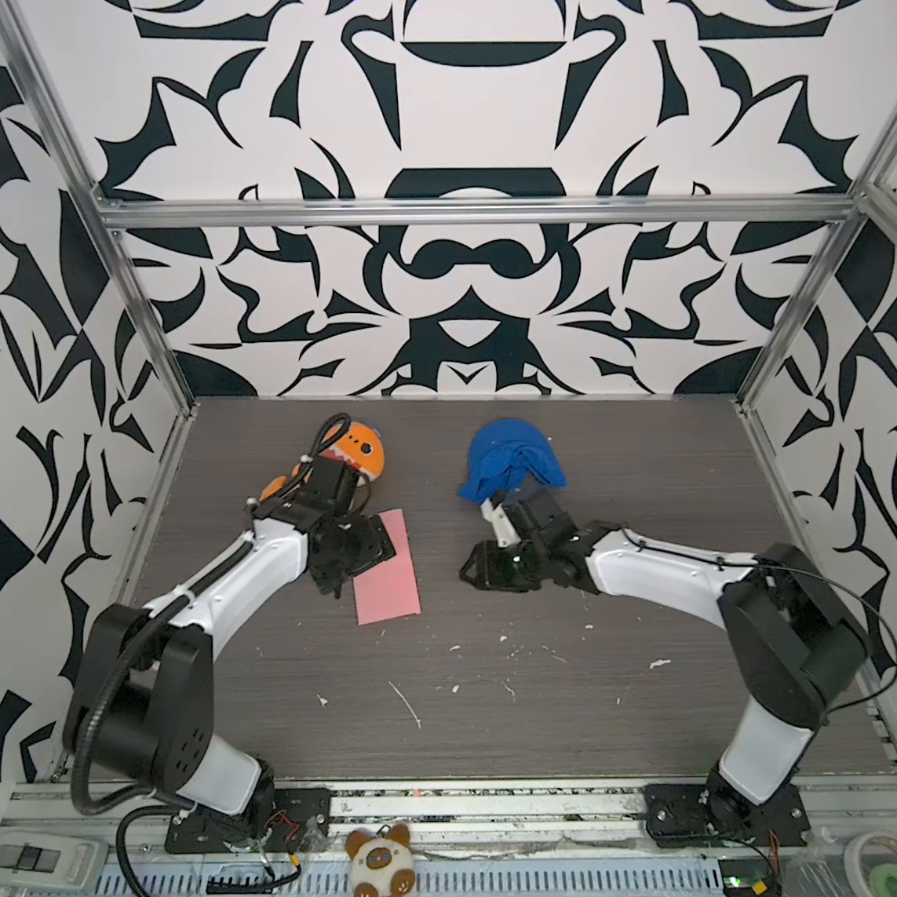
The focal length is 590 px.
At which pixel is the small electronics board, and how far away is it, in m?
(751, 891), 0.713 m
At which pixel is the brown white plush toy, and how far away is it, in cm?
(381, 865), 69.6 cm
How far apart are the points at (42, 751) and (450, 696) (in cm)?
58.0
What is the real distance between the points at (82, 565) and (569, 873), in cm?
83.0
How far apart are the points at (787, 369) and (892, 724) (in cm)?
64.3
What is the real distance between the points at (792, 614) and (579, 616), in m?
0.424
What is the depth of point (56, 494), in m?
0.888
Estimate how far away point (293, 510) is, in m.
0.653
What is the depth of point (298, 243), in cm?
101.9
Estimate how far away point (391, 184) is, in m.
0.944
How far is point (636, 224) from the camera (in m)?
1.000
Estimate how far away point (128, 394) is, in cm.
108.5
